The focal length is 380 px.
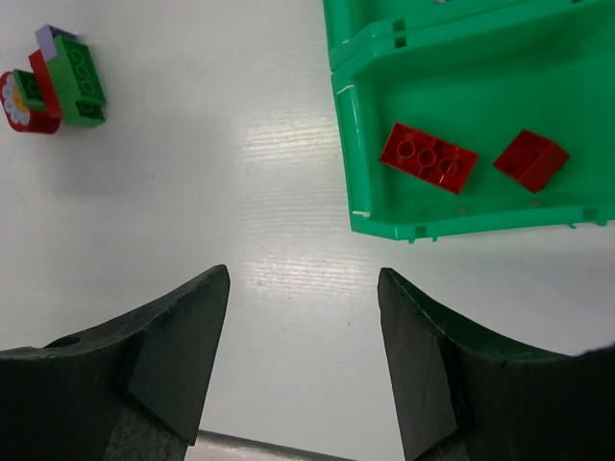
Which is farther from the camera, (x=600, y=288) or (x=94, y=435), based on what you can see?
(x=600, y=288)

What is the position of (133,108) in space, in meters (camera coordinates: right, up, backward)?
(-0.182, 0.121, -0.374)

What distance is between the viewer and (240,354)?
37.7 centimetres

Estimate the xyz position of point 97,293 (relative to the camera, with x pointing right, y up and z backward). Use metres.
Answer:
(-0.250, -0.075, -0.431)

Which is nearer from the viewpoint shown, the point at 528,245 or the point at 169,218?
the point at 528,245

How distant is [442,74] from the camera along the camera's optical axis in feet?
0.899

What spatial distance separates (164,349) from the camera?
3.51 inches

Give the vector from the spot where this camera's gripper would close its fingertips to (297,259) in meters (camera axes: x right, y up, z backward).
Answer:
(-0.011, -0.010, -0.191)

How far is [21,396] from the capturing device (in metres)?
0.051

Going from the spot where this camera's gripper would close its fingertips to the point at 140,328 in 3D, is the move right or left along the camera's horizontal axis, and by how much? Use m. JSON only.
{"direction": "left", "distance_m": 0.034}

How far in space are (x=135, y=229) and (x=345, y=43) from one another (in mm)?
285

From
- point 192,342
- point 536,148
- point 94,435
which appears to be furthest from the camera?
point 536,148

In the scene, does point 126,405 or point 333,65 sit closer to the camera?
point 126,405

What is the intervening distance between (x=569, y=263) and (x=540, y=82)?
13.0 cm

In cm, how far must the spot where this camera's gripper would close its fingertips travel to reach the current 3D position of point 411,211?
15.2

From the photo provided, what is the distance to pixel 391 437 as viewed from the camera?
33.7cm

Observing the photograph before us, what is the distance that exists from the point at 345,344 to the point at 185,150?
0.235 m

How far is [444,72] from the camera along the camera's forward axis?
0.270m

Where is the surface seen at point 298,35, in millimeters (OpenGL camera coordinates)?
(-14, 159, -309)

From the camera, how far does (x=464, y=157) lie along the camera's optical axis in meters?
0.262

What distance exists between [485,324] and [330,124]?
0.667ft

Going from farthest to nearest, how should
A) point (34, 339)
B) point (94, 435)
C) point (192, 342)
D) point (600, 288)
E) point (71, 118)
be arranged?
1. point (34, 339)
2. point (71, 118)
3. point (600, 288)
4. point (192, 342)
5. point (94, 435)

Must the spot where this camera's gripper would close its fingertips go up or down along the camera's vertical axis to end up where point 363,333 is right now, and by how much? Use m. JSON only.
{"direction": "down", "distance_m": 0.074}

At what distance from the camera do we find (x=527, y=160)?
247 millimetres

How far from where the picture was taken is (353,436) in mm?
349

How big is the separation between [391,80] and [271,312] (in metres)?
0.227

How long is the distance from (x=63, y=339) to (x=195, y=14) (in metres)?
0.341
